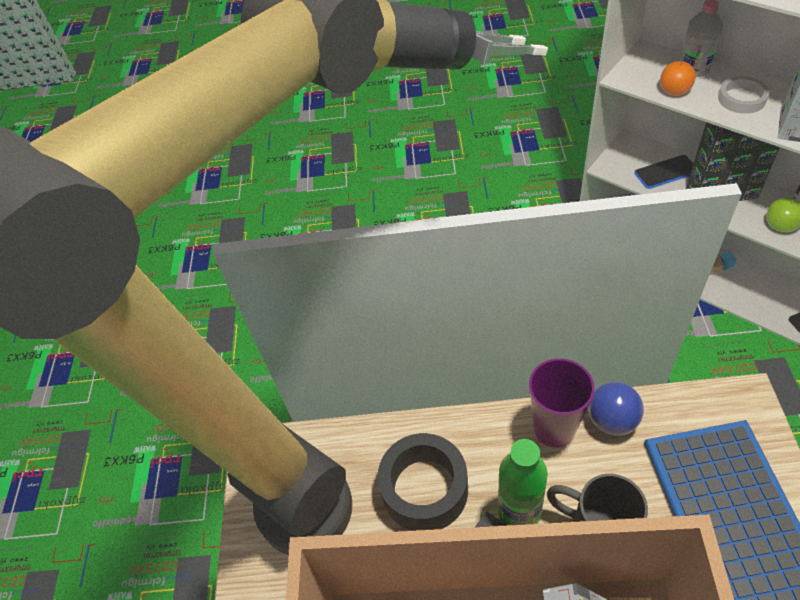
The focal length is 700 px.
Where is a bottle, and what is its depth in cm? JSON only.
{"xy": [522, 484], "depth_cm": 73.7}
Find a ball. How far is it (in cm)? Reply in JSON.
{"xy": [616, 408], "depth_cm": 85.2}
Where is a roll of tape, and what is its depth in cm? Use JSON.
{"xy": [420, 453], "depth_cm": 88.4}
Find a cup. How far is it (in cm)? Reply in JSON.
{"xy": [559, 395], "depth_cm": 89.5}
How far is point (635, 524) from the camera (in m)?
0.662
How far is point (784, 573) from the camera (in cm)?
76.5
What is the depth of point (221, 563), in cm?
85.1
